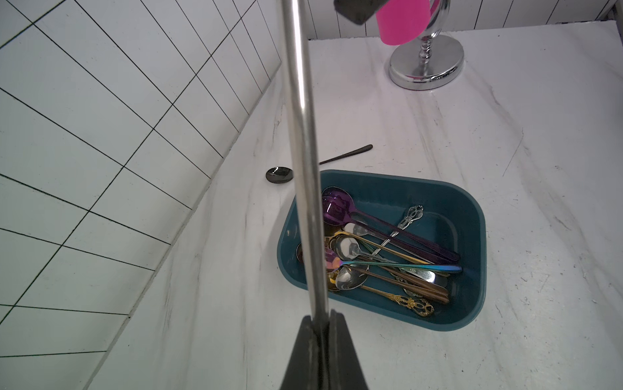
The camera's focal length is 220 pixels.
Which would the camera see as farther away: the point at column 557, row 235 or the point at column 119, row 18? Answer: The point at column 119, row 18.
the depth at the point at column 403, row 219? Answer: Approx. 32.1 cm.
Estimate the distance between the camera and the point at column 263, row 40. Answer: Approx. 58.7 cm.
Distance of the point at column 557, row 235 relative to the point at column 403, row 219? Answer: Approx. 18.5 cm.
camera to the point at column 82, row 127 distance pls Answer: Approx. 32.6 cm.
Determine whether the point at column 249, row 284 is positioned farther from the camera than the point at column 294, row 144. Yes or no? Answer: Yes.
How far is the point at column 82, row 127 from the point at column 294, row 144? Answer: Approx. 41.7 cm.
